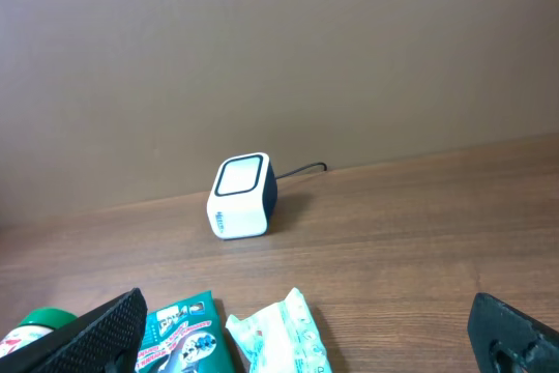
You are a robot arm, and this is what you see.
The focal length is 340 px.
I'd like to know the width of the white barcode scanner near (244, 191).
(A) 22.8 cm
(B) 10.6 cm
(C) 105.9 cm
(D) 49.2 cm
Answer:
B
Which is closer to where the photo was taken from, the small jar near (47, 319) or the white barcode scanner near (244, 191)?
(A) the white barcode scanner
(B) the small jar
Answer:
B
